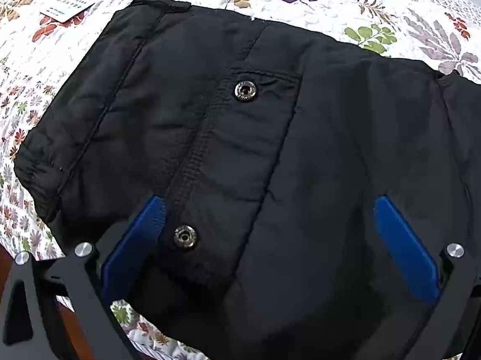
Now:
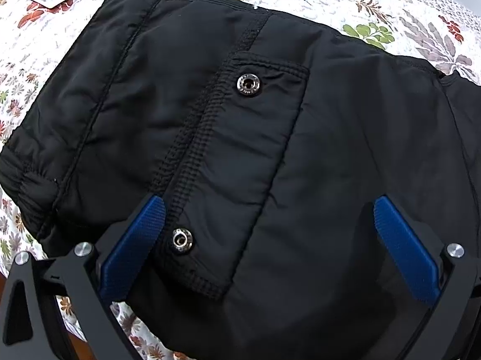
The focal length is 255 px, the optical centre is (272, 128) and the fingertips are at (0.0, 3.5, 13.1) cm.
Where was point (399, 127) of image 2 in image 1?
[388, 130]
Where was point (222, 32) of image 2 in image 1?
[221, 43]
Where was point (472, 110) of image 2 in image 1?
[470, 111]
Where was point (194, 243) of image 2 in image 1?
[198, 239]
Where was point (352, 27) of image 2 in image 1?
[354, 29]
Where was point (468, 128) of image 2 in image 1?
[463, 130]
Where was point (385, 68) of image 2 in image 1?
[376, 72]
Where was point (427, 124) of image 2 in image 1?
[418, 127]
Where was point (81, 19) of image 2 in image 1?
[92, 33]
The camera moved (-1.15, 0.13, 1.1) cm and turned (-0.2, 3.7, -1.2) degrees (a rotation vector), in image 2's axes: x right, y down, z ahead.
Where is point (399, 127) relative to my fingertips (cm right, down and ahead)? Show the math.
Same point in image 1: (388, 130)
Lens distortion: significant, but it mostly cancels in the depth
Without the rotation = (388, 130) rotated by (0.2, -3.7, 1.2) degrees = (369, 131)
Parallax in x = 369 - 399 = -30 px
Pixels from centre = 369 - 272 = 97 px
Depth = (focal length · move right - pixels from centre · move ahead) / parallax = (255 · (-1.15) - 97 · 1.1) / (-30) = (-293.25 - 106.7) / (-30) = -399.95 / (-30) = 13.3 cm
Right of the camera ≈ 7.2 cm
Down from the camera ≈ 0.0 cm
Offset = (right, down, depth) - fingertips = (7.2, 0.0, 13.3) - (0.0, 3.5, 13.1) = (7.2, -3.5, 0.2) cm
Between the fingers? no
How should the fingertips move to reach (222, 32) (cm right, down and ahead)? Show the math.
Same point in image 1: (221, 43)
Lens distortion: small
Without the rotation = (221, 43) rotated by (0.2, -3.7, 1.2) degrees = (205, 39)
Parallax in x = 205 - 222 = -17 px
Pixels from centre = 205 - 272 = -67 px
Depth = (focal length · move right - pixels from centre · move ahead) / parallax = (255 · (-1.15) - (-67) · 1.1) / (-17) = (-293.25 - (-73.7)) / (-17) = -219.55 / (-17) = 12.9 cm
Right of the camera ≈ -2.7 cm
Down from the camera ≈ -5.2 cm
Offset = (right, down, depth) - fingertips = (-2.7, -5.2, 12.9) - (0.0, 3.5, 13.1) = (-2.7, -8.7, -0.2) cm
Between the fingers? no
